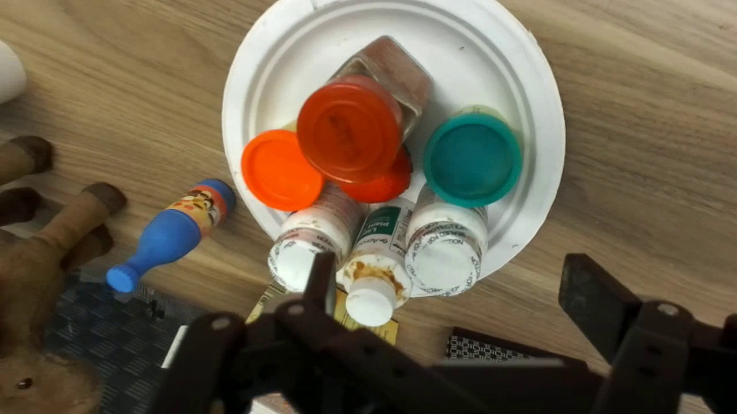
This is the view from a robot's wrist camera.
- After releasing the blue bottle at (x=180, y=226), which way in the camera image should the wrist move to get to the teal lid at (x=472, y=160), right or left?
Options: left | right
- right
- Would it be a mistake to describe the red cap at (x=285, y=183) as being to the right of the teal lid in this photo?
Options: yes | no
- yes
